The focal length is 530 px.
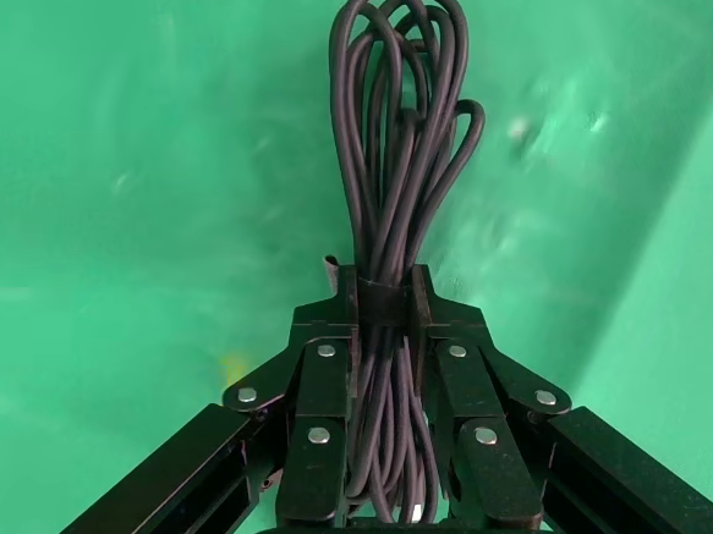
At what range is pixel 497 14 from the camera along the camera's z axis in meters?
0.177

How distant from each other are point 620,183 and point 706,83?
1.70 inches

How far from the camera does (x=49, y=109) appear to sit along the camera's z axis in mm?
178

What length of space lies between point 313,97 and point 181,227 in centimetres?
6.4

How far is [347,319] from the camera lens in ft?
0.451

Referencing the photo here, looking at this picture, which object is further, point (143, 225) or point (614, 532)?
point (143, 225)

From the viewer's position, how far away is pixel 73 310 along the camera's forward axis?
0.190 meters

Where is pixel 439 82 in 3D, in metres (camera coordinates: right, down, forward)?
(0.024, -0.053, 0.155)

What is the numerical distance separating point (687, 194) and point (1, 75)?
0.238 m

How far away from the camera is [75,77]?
177mm

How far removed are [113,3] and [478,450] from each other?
0.575 feet

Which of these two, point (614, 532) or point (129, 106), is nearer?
point (614, 532)

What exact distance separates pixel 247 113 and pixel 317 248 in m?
0.052

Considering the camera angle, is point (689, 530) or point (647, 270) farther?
point (647, 270)

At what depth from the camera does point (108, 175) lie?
0.598 ft

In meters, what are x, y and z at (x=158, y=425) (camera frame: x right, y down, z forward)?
(-0.074, 0.059, 0.197)

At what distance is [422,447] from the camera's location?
6.56 inches

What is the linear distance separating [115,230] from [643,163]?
186 mm

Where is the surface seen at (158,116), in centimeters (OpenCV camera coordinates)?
(-6.7, -5.1, 18.0)

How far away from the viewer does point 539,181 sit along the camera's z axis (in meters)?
0.186

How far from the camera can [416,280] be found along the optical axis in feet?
0.519
